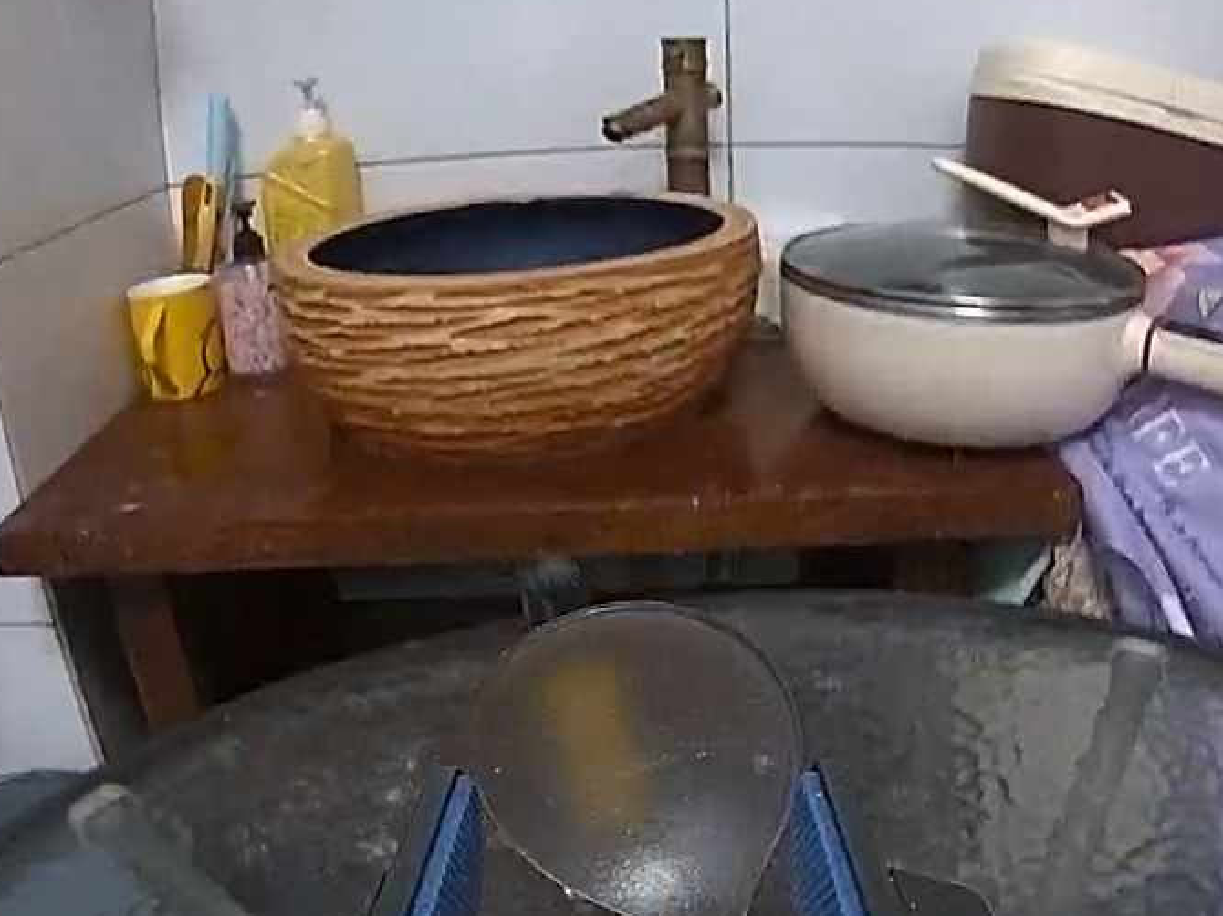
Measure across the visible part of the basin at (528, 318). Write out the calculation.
True size ≈ 35.0 cm
Edge pixels: (285, 343), (753, 314)
Size in pixels = √((753 - 285)² + (343 - 314)²) = 469 px
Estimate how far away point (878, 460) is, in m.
0.786
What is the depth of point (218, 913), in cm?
39.7
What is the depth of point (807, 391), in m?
0.915
